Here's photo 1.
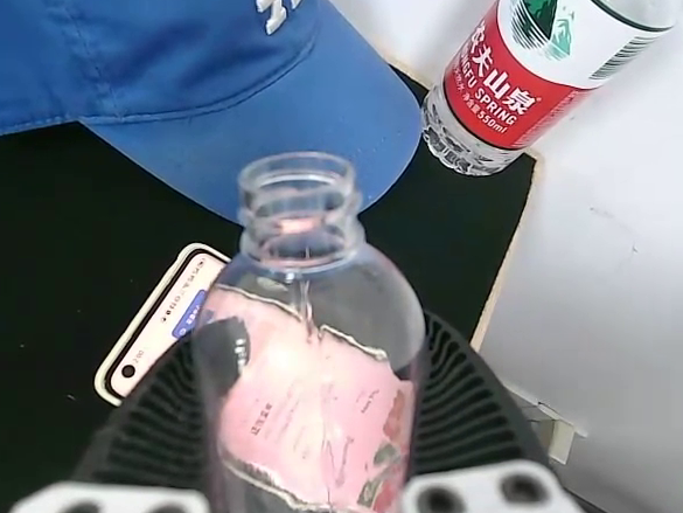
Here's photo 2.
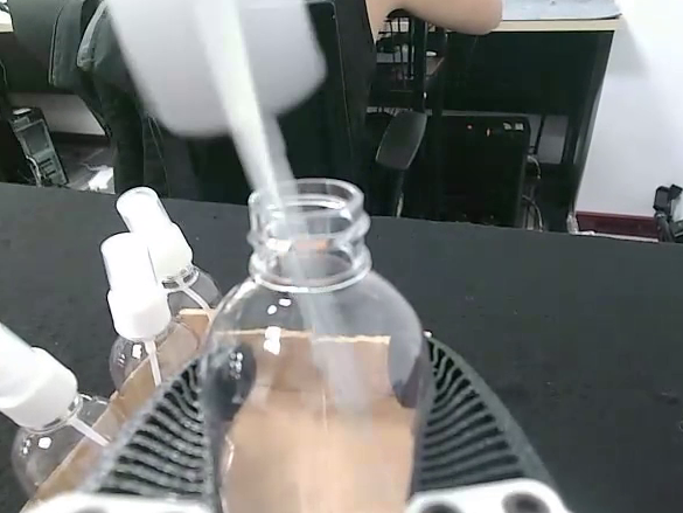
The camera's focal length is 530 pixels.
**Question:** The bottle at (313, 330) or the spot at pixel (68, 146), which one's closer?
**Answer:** Closer: the bottle at (313, 330)

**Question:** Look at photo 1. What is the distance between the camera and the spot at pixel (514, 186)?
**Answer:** Somewhere near 306 millimetres.

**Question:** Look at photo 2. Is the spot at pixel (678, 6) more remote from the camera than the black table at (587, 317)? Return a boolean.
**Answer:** true

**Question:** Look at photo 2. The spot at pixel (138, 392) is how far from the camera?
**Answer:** Roughly 222 millimetres.

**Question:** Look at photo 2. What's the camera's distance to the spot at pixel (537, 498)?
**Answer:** Looks like 77 millimetres.

